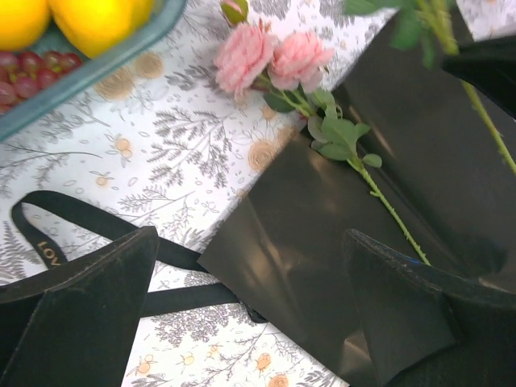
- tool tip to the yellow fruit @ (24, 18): 10.3 inches
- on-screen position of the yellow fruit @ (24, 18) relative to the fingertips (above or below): above
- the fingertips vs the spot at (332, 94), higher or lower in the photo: lower
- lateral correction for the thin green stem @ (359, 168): right
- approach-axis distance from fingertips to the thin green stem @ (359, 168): 8.2 inches
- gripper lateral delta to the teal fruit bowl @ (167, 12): 2.7 inches to the left
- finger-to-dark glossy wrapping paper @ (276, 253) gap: 9.1 inches
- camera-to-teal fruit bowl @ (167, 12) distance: 10.1 inches
